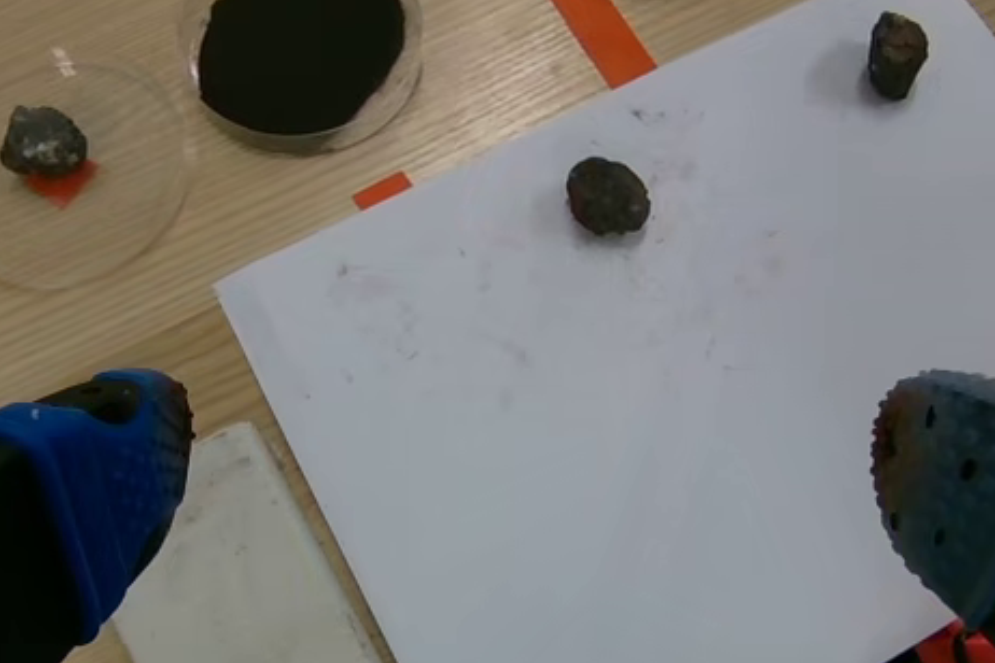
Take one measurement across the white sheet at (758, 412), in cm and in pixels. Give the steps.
True size ≈ 21.0 cm
Opposite edges: (601, 95), (882, 662)
Size in the image = √((882 − 601)² + (662 − 95)²) = 633 px
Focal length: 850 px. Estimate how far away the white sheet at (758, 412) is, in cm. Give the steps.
Distance = focal length × true size ÷ size in the image = 850 × 21.0 ÷ 633 = 28.2 cm
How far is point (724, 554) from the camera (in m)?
0.259
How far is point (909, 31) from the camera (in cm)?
28.8
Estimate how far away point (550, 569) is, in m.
0.258
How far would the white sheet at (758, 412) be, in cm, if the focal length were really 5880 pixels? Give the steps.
Distance = focal length × true size ÷ size in the image = 5880 × 21.0 ÷ 633 = 195.1 cm
